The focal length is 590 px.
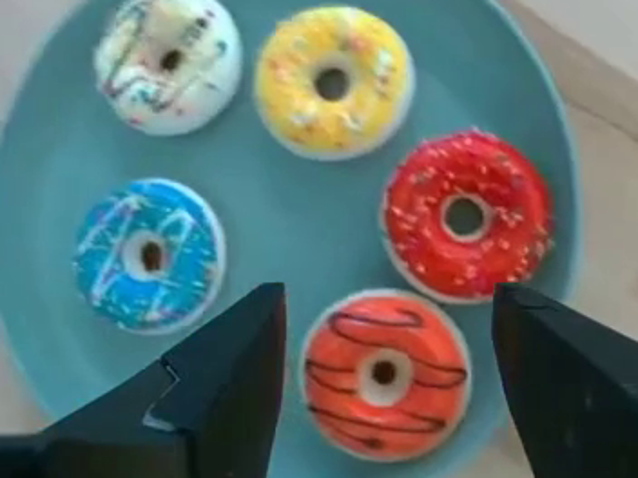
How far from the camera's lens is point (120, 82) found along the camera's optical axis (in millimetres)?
189

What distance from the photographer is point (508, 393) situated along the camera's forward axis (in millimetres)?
100

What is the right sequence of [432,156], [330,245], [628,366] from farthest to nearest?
[330,245]
[432,156]
[628,366]

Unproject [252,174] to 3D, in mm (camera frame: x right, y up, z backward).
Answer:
(-22, 21, -196)

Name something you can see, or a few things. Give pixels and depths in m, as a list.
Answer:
- yellow donut (334, 82): 0.182 m
- white donut (169, 58): 0.188 m
- round teal plate (40, 343): 0.198 m
- blue donut (147, 254): 0.190 m
- red donut (466, 216): 0.174 m

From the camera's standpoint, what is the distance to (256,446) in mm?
83

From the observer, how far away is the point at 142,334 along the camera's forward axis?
190 millimetres

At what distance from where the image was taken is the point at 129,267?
0.19 metres

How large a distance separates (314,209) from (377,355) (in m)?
0.05

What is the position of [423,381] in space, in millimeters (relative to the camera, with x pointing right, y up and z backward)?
(30, -40, -168)

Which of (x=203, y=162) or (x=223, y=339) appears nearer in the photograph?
(x=223, y=339)

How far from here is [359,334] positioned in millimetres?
171

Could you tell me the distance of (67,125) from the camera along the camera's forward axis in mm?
205

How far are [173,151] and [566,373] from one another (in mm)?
154

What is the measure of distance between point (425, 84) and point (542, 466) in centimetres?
12.8

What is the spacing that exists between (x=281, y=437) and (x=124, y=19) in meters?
0.14

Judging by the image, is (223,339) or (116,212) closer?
(223,339)

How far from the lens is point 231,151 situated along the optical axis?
19.7cm
